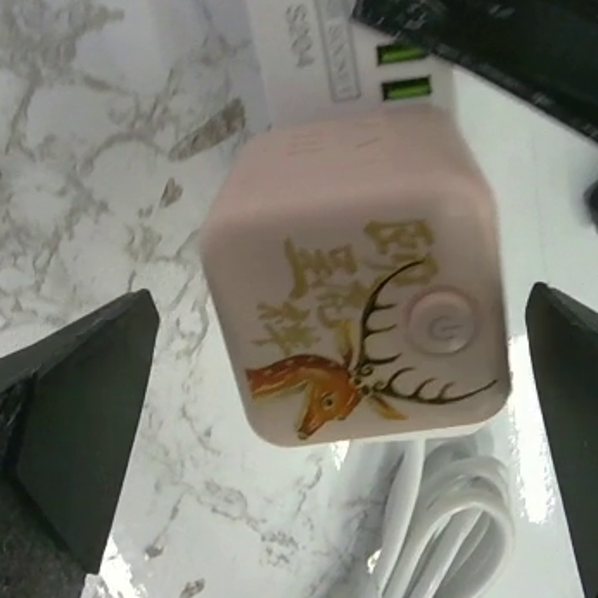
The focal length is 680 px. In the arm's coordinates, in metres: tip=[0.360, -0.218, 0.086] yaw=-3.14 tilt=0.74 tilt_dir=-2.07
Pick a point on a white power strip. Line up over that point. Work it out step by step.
White power strip: pixel (329, 66)
Going straight down, the gripper lands at: (337, 308)
Gap right in the picture ~ 0.013 m
Gap up in the picture ~ 0.051 m
Picture right, in the arm's axes = (cos(yaw), sin(yaw)) = (cos(-3.14), sin(-3.14)) = (-1.000, -0.002)
Picture up, in the arm's axes = (-sin(yaw), cos(yaw)) = (0.002, -1.000)
Move = gap right * picture right + gap up * picture up = 0.013 * (-1.000, -0.002) + 0.051 * (0.002, -1.000) = (-0.013, -0.051) m
New position = tip + move = (0.360, -0.218) + (-0.013, -0.051) = (0.347, -0.269) m
Distance to move = sqrt((-0.013)**2 + (-0.051)**2) = 0.053 m
Lined up before the move (within 0.02 m)? 0.053 >= 0.02, so no
